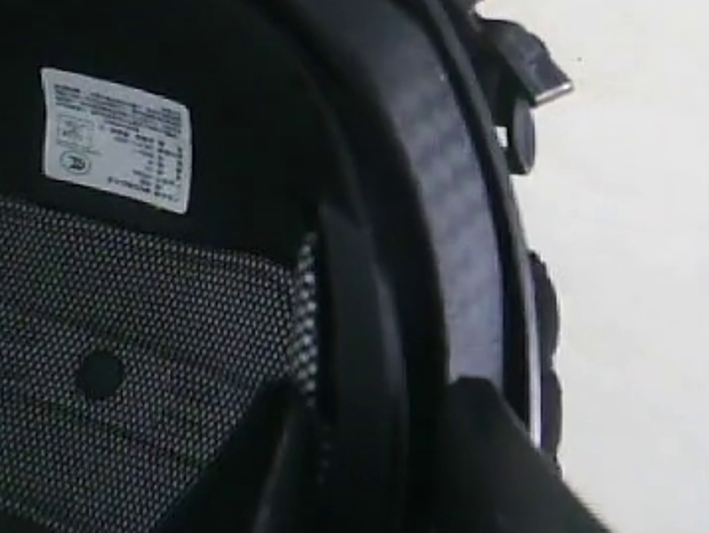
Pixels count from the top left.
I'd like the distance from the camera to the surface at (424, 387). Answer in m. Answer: Its depth is about 0.116 meters.
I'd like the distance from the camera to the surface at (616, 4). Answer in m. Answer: Its depth is about 0.298 meters.
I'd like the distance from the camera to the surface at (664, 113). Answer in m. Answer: Its depth is about 0.303 meters.
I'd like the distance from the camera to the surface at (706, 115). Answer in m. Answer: Its depth is about 0.305 meters.
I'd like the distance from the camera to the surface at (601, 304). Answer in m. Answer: Its depth is about 0.307 meters.
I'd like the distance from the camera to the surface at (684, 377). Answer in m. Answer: Its depth is about 0.312 meters.
